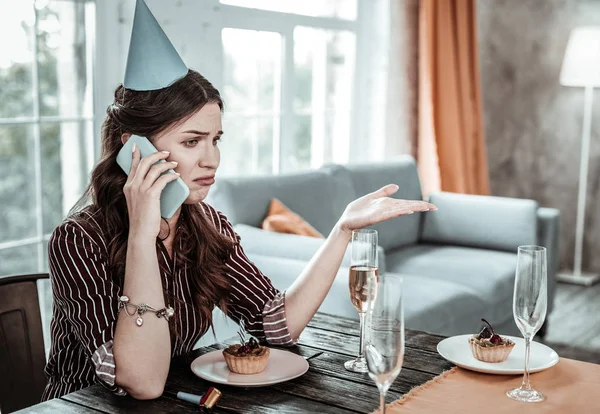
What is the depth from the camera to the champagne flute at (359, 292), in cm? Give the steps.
Edge pixels: (366, 228), (356, 372)
Actual size parallel to the image plane ≈ 28.1 cm
Size in pixels = √((366 - 356)² + (372 - 228)²) = 144 px
Focal length ≈ 780 px
Depth = focal length × actual size / size in pixels = 780 × 28.1 / 144 = 152.2 cm
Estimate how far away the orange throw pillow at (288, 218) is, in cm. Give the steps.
Edge pixels: (266, 214), (324, 237)
Actual size parallel to the image plane ≈ 25.1 cm
Size in pixels = √((324 - 266)² + (237 - 214)²) = 62 px
Depth = focal length × actual size / size in pixels = 780 × 25.1 / 62 = 315.8 cm
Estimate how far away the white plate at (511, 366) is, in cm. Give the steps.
Edge pixels: (437, 351), (559, 357)
Actual size parallel to the image plane ≈ 23.3 cm
Size in pixels = √((559 - 437)² + (357 - 351)²) = 122 px
Depth = focal length × actual size / size in pixels = 780 × 23.3 / 122 = 149.0 cm
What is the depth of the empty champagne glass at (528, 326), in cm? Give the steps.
Edge pixels: (530, 245), (525, 401)
Actual size parallel to the image plane ≈ 26.5 cm
Size in pixels = √((530 - 525)² + (401 - 245)²) = 156 px
Depth = focal length × actual size / size in pixels = 780 × 26.5 / 156 = 132.5 cm
